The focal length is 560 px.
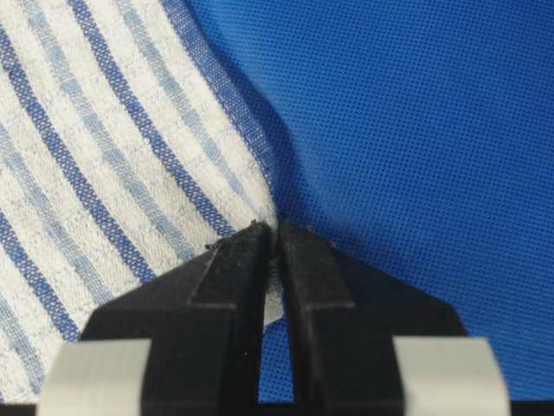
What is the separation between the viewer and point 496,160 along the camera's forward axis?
0.16m

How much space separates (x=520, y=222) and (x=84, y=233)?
125mm

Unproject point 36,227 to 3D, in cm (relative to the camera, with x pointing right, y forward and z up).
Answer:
(-7.0, 16.6, -0.3)

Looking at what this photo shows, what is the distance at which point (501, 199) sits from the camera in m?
0.16

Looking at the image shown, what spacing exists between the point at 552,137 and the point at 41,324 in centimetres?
15.6

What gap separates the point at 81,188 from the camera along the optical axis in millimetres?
167

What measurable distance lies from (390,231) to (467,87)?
1.83 inches

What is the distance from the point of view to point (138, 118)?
169 mm

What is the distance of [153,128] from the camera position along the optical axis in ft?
0.55

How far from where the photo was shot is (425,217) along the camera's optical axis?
157 millimetres

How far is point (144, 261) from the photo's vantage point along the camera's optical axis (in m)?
0.17

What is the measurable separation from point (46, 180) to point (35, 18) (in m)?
0.05

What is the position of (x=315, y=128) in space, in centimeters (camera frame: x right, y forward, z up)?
(1.2, 15.9, 2.5)

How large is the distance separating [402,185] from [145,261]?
0.08 m

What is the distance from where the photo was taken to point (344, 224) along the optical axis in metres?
0.16

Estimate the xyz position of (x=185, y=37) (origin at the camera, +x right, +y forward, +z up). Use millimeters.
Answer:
(-27, 171, 54)

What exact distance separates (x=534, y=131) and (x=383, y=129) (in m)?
0.04

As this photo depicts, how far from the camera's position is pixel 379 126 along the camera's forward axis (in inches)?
6.24
